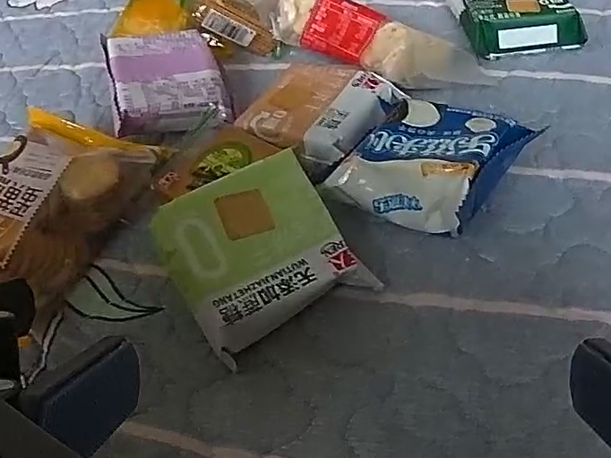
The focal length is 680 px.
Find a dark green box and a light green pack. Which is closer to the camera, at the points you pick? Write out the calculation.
Dark green box: at (522, 20), depth: about 29.6 cm
Light green pack: at (253, 244), depth: about 20.9 cm
Compare the depths: 20.9 < 29.6
Closer: light green pack
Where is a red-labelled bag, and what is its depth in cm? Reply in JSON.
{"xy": [370, 38], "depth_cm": 28.2}
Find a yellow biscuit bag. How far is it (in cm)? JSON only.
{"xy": [38, 208], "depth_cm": 21.6}
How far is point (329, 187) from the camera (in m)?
0.239
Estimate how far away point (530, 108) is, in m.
0.270
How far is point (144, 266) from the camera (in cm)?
22.8
